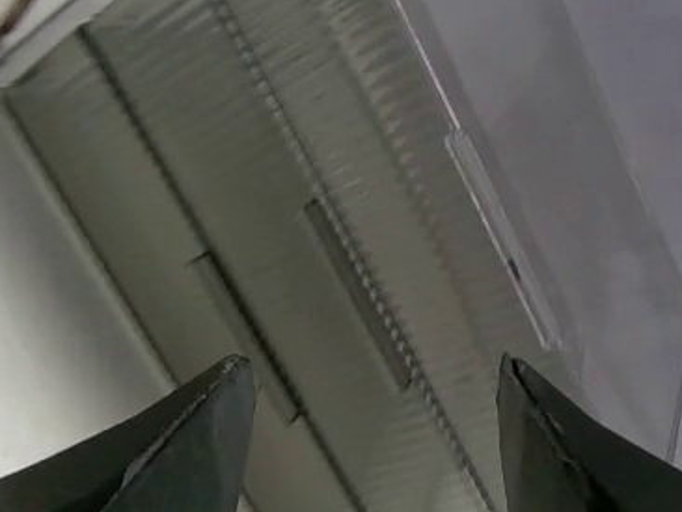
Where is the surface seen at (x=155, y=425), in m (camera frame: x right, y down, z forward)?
(-0.026, 0.024, 0.103)

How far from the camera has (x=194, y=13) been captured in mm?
226

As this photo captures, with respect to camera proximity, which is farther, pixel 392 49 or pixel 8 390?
pixel 8 390

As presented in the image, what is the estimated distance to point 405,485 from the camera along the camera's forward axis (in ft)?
0.873

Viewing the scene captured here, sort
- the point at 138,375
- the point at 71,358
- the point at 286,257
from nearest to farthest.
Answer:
1. the point at 286,257
2. the point at 71,358
3. the point at 138,375

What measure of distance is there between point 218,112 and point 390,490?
14.9 centimetres

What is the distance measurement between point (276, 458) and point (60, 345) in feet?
0.298

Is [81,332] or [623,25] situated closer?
[81,332]

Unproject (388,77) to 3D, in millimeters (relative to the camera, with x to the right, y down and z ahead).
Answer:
(14, -50, 208)

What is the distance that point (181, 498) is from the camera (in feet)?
0.333

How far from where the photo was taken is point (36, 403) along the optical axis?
25.3cm

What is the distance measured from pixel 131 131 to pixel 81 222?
1.93 inches

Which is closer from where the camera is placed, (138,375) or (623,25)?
(138,375)

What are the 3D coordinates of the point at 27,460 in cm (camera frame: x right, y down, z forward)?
(-10.2, 6.7, 24.3)

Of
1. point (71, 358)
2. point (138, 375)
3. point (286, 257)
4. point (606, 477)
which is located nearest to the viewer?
point (606, 477)

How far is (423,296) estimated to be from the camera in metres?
0.231

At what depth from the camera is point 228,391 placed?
0.127 meters

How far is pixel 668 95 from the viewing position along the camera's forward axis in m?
0.384

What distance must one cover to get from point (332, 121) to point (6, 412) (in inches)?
5.58

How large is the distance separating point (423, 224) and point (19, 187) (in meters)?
0.154

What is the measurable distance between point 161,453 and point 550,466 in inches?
1.98

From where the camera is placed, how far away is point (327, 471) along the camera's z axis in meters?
0.279

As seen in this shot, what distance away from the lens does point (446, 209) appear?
0.216m
